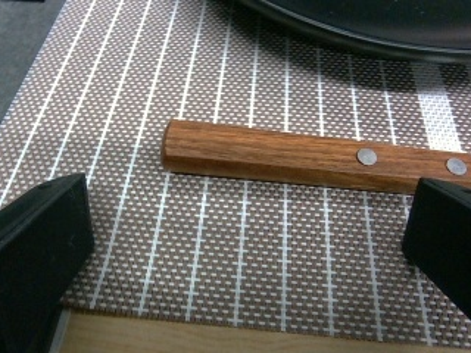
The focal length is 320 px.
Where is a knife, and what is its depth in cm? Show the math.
Position in the image: (217, 150)
Endpoints: (343, 187), (349, 141)
Span in pixels = √((349 - 343)² + (187 - 141)²) = 46 px
Real span ≈ 1.4 cm
Depth = focal length · real span / span in pixels = 320 · 1.4 / 46 = 9.7 cm
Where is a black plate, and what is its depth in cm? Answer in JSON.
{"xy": [431, 30], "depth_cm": 12.3}
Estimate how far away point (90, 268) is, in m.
0.092
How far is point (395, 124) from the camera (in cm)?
11.6
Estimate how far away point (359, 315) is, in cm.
8.6
